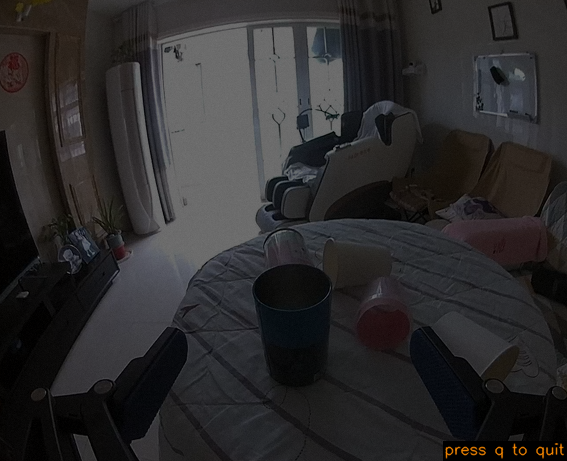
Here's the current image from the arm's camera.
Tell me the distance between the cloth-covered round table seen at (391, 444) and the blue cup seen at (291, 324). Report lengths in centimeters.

Approximately 13.7 cm

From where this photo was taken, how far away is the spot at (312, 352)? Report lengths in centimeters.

Approximately 21.0 cm

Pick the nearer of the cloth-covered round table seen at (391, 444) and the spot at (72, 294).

The cloth-covered round table seen at (391, 444)

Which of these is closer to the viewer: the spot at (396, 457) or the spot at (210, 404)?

The spot at (396, 457)

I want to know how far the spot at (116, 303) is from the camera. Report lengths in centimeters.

Approximately 143.8 cm

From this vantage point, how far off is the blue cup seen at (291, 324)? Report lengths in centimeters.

Approximately 19.2 cm

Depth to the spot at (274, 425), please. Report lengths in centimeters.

Approximately 18.9 cm

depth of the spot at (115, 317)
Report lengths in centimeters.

Approximately 131.5 cm

